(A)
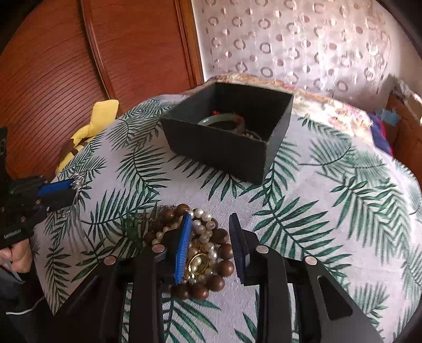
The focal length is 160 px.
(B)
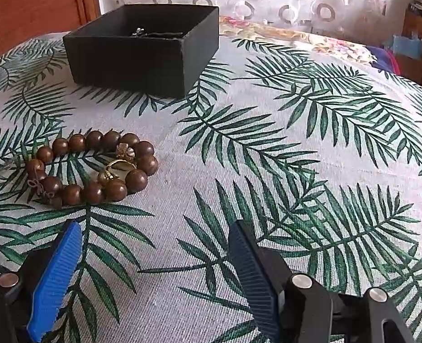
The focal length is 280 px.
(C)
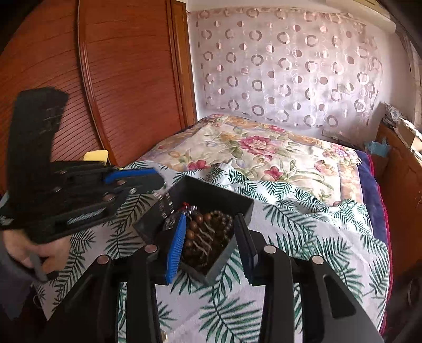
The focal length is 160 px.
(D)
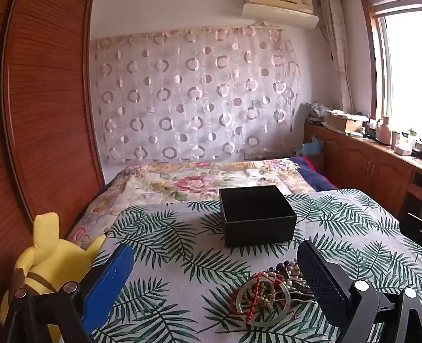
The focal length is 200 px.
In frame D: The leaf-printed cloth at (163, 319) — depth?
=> Roughly 21.1 centimetres from the viewpoint.
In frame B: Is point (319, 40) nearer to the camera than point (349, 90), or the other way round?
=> It's point (349, 90).
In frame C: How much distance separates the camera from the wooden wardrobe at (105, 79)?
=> Maybe 62.6 centimetres.
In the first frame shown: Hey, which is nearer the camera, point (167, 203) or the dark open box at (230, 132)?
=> That would be the dark open box at (230, 132).
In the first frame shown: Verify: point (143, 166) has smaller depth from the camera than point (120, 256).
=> nope
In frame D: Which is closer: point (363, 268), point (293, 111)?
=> Point (363, 268) sits closer.
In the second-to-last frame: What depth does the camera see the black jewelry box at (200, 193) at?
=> Somewhere near 27.2 centimetres.
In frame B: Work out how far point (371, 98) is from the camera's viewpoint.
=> It's about 26.3 centimetres away.
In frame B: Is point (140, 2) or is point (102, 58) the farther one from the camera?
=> I'd go with point (140, 2).
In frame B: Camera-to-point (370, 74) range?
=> Roughly 30.6 centimetres.
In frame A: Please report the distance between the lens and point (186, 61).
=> I'd say 103.5 centimetres.
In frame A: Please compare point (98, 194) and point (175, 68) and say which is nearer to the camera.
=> Point (98, 194), it seems.
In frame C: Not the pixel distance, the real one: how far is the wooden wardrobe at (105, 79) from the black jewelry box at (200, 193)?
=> I'd say 86.5 centimetres.
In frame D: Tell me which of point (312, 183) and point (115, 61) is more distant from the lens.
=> It would be point (115, 61).
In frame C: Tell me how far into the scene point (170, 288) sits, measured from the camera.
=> That's 18.3 centimetres.
